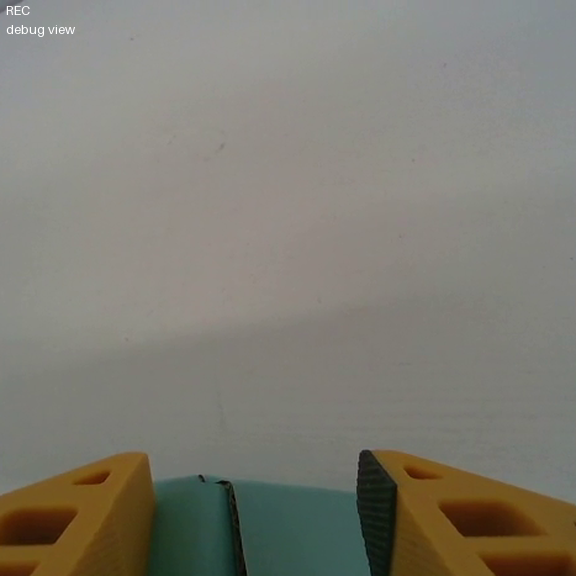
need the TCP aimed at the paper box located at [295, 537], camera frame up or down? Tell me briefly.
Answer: Down, in the camera frame.
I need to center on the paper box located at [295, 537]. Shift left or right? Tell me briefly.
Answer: The paper box located at [295, 537]? right.
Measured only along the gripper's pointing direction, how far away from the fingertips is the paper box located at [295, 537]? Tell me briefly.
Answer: 5.3 centimeters more.
